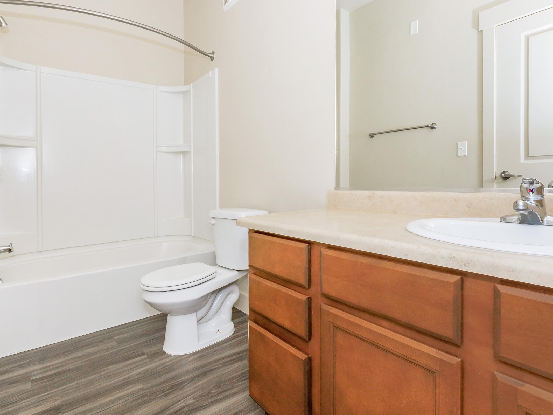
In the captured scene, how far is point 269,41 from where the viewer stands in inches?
77.6

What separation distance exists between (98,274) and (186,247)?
971mm

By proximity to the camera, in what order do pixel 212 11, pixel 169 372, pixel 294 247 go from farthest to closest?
pixel 212 11 > pixel 169 372 > pixel 294 247

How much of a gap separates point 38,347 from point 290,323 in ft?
5.64

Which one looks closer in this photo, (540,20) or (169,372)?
(540,20)

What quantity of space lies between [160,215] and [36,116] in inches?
48.8

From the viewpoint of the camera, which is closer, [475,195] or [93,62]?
[475,195]

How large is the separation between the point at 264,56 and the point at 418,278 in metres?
1.81

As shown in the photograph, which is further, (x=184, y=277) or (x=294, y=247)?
(x=184, y=277)

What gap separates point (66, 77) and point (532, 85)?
3045 millimetres

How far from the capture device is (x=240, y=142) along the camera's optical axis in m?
2.29

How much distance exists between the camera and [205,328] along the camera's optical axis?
1.94m

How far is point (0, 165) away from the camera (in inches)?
89.6

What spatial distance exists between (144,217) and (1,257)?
1048mm

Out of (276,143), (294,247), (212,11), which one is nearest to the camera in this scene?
(294,247)

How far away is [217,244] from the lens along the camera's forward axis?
2.05 meters

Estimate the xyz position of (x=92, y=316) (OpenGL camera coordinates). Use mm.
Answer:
(-1201, -710, -2012)

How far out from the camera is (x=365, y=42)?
1427 mm

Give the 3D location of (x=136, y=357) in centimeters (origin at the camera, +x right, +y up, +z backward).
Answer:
(-78, -84, -171)

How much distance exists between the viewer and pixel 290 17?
1805 mm

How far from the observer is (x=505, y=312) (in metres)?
0.55

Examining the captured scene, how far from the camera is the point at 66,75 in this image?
8.25 feet

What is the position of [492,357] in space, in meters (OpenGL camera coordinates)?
(0.42, -0.29, -0.58)
